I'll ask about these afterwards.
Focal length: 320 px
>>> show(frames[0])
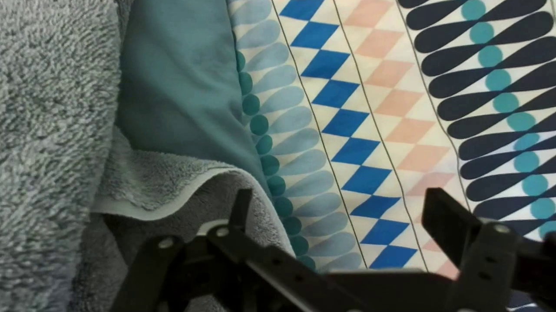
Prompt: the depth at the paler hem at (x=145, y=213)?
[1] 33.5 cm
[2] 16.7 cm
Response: [2] 16.7 cm

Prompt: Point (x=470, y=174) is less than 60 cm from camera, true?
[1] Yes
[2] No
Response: [1] Yes

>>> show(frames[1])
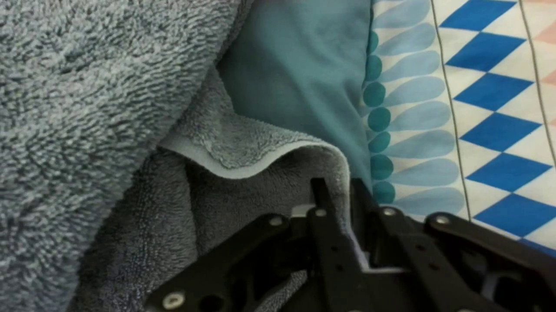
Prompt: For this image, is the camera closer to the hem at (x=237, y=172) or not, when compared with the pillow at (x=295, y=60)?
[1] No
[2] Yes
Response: [2] Yes

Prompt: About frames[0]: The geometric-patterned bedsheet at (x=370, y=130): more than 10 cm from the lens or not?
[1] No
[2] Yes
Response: [2] Yes

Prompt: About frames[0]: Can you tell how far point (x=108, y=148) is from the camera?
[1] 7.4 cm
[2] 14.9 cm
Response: [2] 14.9 cm

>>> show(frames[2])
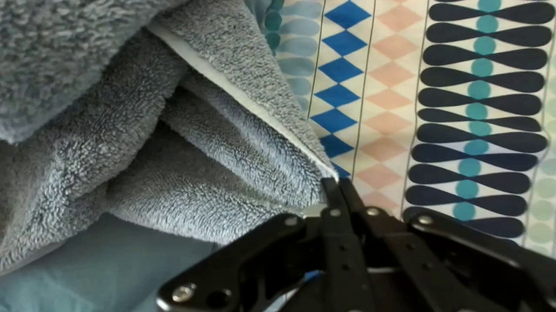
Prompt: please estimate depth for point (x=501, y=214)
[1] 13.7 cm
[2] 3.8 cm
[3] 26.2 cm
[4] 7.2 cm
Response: [3] 26.2 cm

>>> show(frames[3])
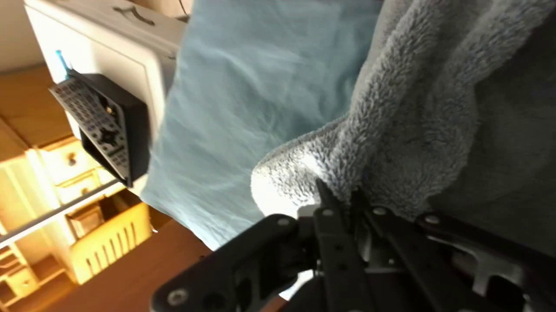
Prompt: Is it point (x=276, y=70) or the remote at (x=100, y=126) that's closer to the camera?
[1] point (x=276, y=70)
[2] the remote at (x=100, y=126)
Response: [1] point (x=276, y=70)

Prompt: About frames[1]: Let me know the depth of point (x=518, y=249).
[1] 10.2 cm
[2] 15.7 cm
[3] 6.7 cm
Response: [1] 10.2 cm

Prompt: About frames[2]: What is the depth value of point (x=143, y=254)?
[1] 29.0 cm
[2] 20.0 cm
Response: [1] 29.0 cm

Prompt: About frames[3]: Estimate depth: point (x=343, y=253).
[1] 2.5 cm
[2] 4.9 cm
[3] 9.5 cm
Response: [3] 9.5 cm

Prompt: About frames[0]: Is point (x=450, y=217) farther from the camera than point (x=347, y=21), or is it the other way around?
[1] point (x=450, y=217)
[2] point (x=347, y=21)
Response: [2] point (x=347, y=21)

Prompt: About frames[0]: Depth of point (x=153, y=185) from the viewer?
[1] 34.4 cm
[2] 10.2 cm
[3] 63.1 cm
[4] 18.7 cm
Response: [4] 18.7 cm

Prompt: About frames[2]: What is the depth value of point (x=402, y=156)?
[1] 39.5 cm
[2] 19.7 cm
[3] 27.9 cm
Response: [3] 27.9 cm

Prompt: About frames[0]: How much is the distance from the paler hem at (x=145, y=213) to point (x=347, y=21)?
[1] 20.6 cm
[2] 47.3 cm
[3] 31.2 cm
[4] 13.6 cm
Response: [1] 20.6 cm

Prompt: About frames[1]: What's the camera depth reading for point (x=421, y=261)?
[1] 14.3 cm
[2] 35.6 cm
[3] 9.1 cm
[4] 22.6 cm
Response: [3] 9.1 cm

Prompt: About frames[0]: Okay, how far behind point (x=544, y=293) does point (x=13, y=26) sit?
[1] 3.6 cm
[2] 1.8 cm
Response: [1] 3.6 cm

